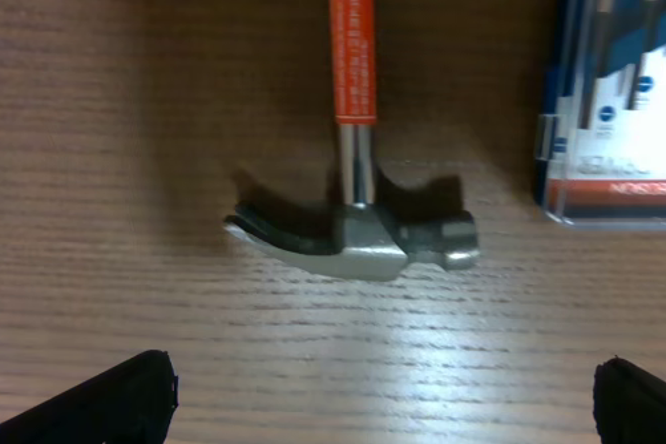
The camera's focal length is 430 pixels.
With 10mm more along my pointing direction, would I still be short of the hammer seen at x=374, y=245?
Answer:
yes
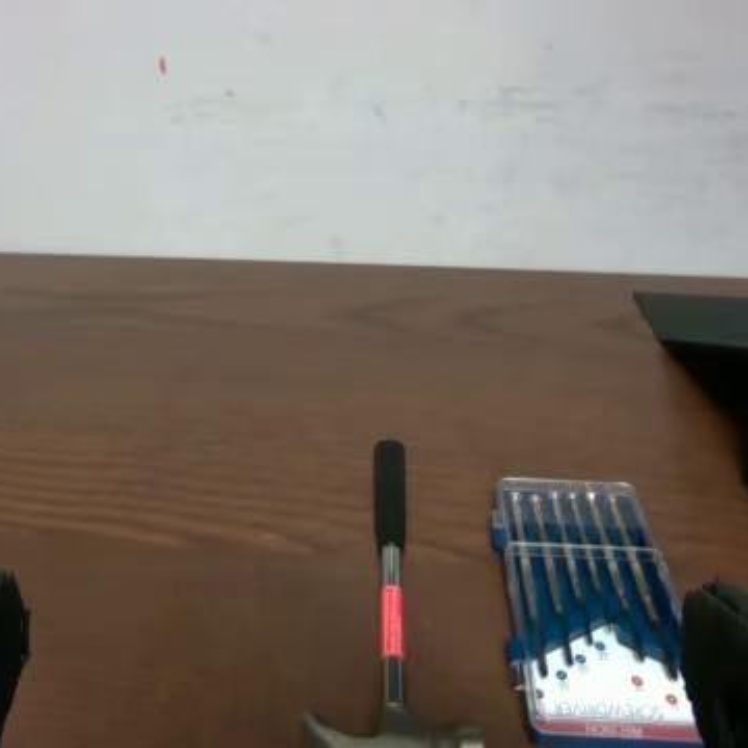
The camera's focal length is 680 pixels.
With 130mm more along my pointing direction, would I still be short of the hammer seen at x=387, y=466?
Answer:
yes
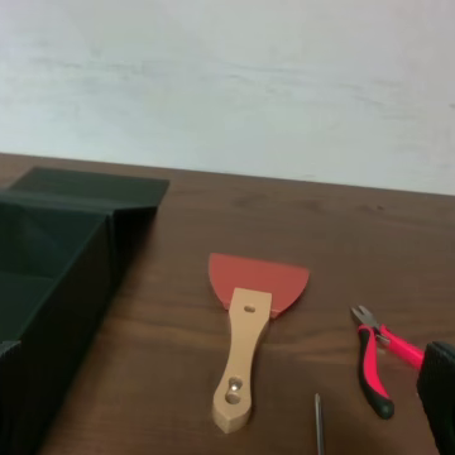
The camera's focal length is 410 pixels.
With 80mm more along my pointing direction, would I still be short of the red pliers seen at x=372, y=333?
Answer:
yes
